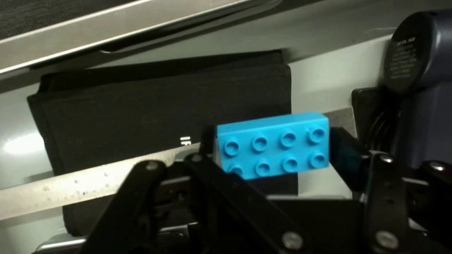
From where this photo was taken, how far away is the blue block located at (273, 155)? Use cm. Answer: Its depth is about 16cm.
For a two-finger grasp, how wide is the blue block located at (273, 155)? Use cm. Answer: Close to 4cm.
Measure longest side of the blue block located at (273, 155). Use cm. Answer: 7cm.
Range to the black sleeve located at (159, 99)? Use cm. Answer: 22cm from the camera.
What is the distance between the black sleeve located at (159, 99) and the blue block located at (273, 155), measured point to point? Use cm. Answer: 11cm
